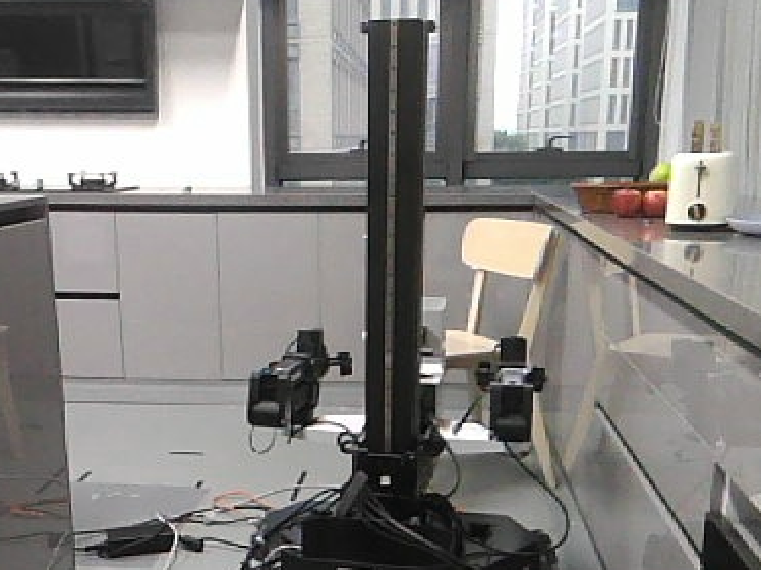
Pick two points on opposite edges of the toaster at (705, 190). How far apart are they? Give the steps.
Actual size ≈ 12.6 cm
Opposite edges: (670, 190), (733, 190)
Size in pixels = 733 - 670 = 63 px
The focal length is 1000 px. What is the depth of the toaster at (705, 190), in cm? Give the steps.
Distance = focal length × actual size / size in pixels = 1000 × 12.6 / 63 = 200.0 cm
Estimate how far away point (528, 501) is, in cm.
303.1
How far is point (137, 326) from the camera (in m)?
4.135
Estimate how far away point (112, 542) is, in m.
2.640
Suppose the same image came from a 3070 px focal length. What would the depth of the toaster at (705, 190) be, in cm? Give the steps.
Distance = focal length × actual size / size in pixels = 3070 × 12.6 / 63 = 614.0 cm
